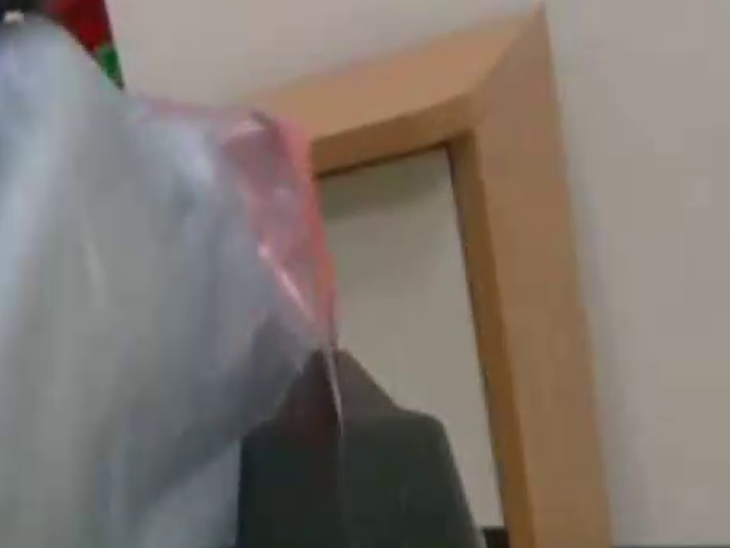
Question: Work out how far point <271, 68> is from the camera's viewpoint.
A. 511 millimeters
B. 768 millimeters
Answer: B

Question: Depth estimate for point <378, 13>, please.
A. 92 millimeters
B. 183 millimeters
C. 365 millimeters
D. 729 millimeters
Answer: D

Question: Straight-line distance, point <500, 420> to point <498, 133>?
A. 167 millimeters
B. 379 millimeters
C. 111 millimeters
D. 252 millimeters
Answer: C

